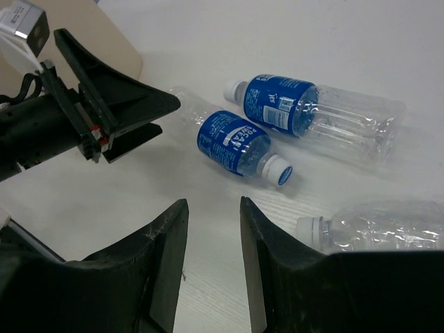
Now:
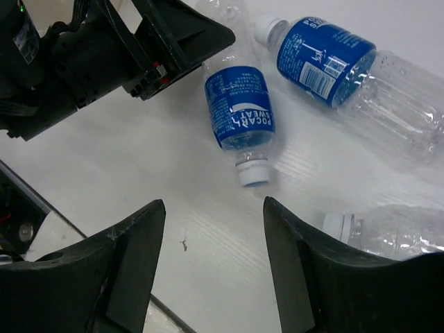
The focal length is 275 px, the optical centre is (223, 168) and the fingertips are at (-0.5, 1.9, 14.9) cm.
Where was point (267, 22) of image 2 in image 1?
[231, 85]
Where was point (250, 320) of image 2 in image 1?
out of view
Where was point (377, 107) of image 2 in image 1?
[324, 125]
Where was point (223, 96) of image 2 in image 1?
[213, 144]
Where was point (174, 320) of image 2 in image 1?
out of view
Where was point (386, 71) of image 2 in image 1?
[323, 98]
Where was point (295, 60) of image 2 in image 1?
[256, 106]
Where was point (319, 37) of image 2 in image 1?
[269, 86]
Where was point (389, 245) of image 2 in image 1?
[360, 240]
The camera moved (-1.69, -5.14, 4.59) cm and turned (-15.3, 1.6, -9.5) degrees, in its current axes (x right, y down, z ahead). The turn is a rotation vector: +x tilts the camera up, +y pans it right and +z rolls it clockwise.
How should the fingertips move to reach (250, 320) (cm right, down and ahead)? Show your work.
Match in image 1: out of view, so can't triangulate
Depth by eye ≈ 27.2 cm
Right of the camera ≈ 2.7 cm
Down from the camera ≈ 15.2 cm
Offset = (right, down, depth) - fingertips = (2.7, 15.2, 27.2) - (-0.5, 1.9, 14.9) = (3.2, 13.3, 12.3) cm
Between the fingers? no
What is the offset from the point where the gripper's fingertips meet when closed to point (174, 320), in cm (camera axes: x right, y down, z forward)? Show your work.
Match in image 1: out of view, so can't triangulate
Depth by eye ≈ 30.2 cm
Right of the camera ≈ -5.4 cm
Down from the camera ≈ 16.9 cm
Offset = (right, down, depth) - fingertips = (-5.4, 16.9, 30.2) - (-0.5, 1.9, 14.9) = (-4.9, 15.0, 15.3) cm
Between the fingers? no
